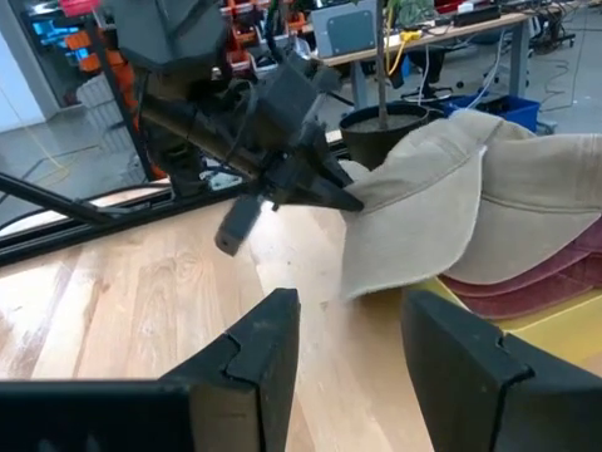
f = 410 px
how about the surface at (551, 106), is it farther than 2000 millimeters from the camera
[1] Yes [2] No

[1] Yes

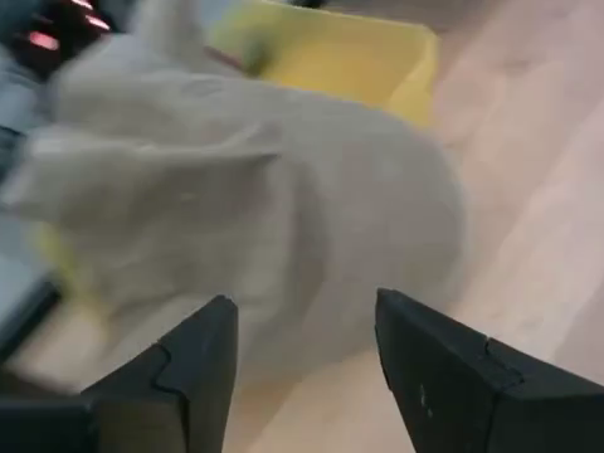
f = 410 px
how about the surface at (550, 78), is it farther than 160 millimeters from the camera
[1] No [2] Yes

[2] Yes

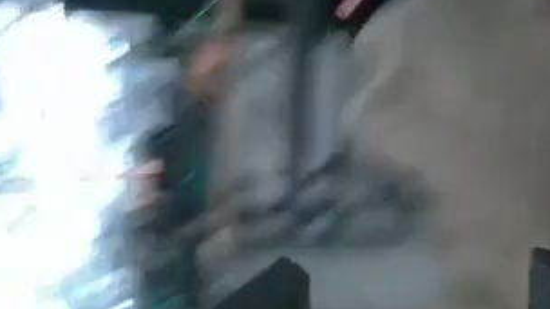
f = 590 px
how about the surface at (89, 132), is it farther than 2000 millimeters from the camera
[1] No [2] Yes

[2] Yes

